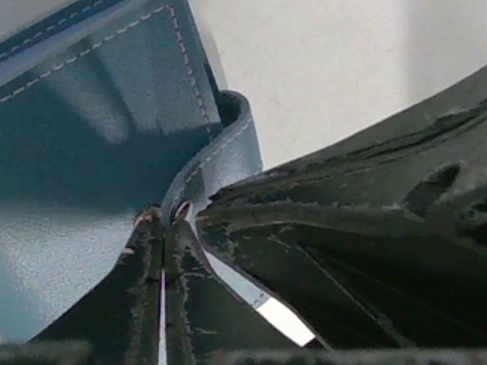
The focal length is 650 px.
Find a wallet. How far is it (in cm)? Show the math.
Position in the image: (72, 129)
Endpoints: (1, 42), (132, 220)
Size in pixels = √((132 − 1)² + (220 − 42)²) = 221 px
Actual size ≈ 4.8 cm
Distance = focal length × actual size / size in pixels = 650 × 4.8 / 221 = 14.1 cm
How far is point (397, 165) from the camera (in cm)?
9.9
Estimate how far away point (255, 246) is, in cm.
13.5
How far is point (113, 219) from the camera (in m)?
0.145
